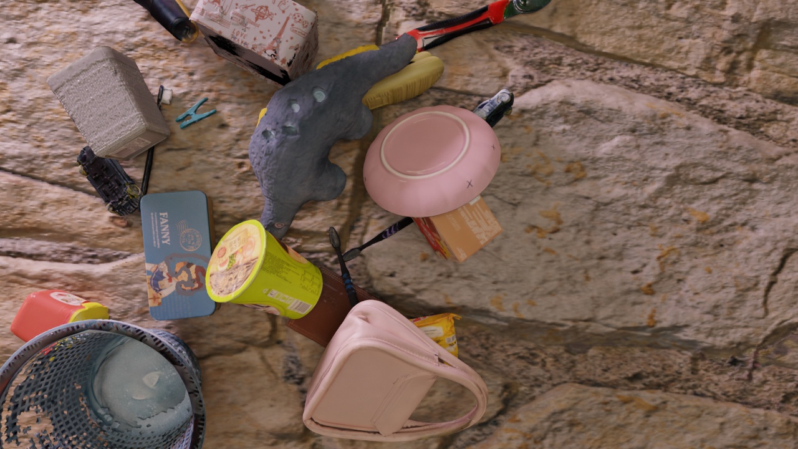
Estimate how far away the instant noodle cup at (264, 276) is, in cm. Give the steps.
Edge pixels: (210, 258), (322, 283)
Actual size ≈ 15.2 cm
Size in the image = √((322 - 210)² + (283 - 258)²) = 115 px
Focal length ≈ 570 px
Depth = focal length · actual size / size in the image = 570 · 15.2 / 115 = 75.3 cm
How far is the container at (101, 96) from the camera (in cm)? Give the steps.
Edge pixels: (81, 57), (140, 153)
Actual size ≈ 14.6 cm
Size in the image = √((140 - 81)² + (153 - 57)²) = 113 px
Depth = focal length · actual size / size in the image = 570 · 14.6 / 113 = 73.6 cm
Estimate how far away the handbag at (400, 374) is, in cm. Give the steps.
Edge pixels: (307, 389), (487, 390)
Actual size ≈ 23.8 cm
Size in the image = √((487 - 307)² + (390 - 389)²) = 180 px
Depth = focal length · actual size / size in the image = 570 · 23.8 / 180 = 75.4 cm
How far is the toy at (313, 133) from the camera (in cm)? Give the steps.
Edge pixels: (382, 45), (280, 239)
Actual size ≈ 28.2 cm
Size in the image = √((382 - 280)² + (239 - 45)²) = 219 px
Depth = focal length · actual size / size in the image = 570 · 28.2 / 219 = 73.4 cm
